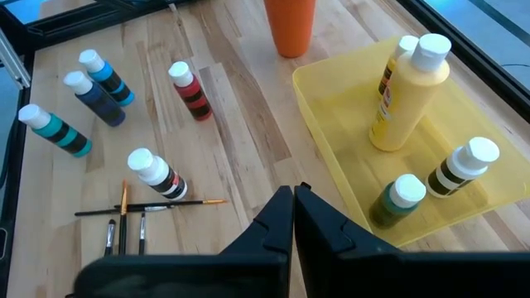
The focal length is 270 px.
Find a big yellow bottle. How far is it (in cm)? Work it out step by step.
Location: (407, 97)
Edges: (390, 79), (428, 103)
Size in pixels = sqrt((428 - 390)^2 + (103 - 79)^2) = 45 px
Real size ≈ 4.5 cm
Depth = focal length * real size / size in pixels = 270 * 4.5 / 45 = 27.0 cm
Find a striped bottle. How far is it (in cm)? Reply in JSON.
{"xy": [461, 169], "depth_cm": 27.2}
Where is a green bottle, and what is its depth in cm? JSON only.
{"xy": [394, 201], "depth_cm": 25.2}
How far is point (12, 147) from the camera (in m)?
0.45
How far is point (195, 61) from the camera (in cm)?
50.2
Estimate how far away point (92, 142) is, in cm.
43.6
